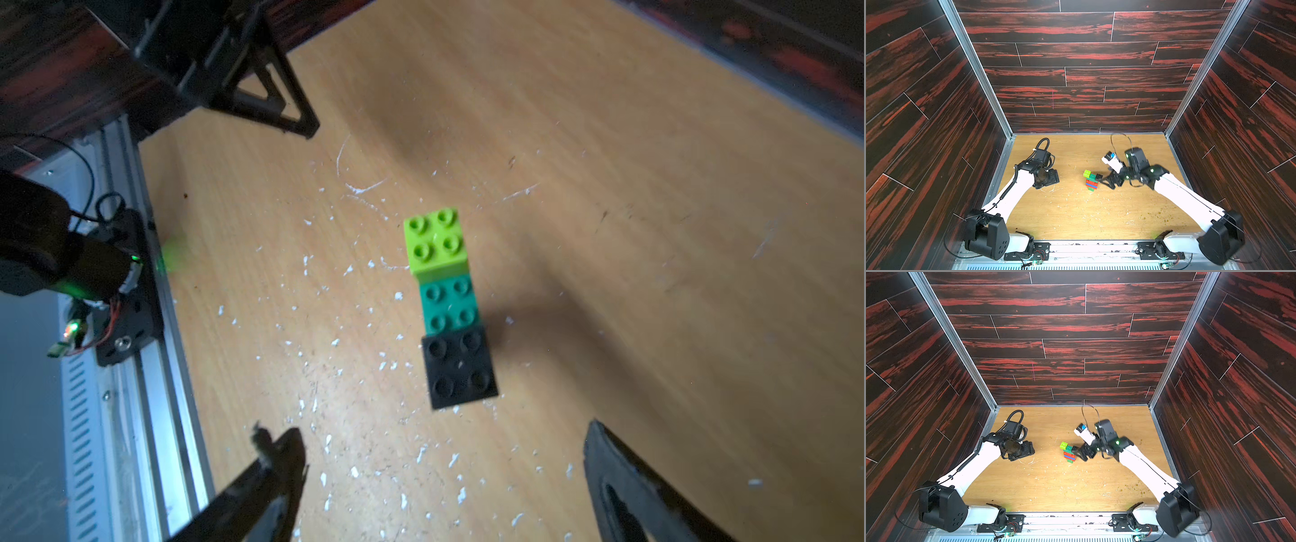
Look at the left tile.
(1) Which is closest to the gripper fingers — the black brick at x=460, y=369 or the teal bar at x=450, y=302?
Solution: the black brick
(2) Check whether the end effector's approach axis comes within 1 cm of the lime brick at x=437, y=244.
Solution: no
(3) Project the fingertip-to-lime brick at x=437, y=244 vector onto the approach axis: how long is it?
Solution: 9.3 cm
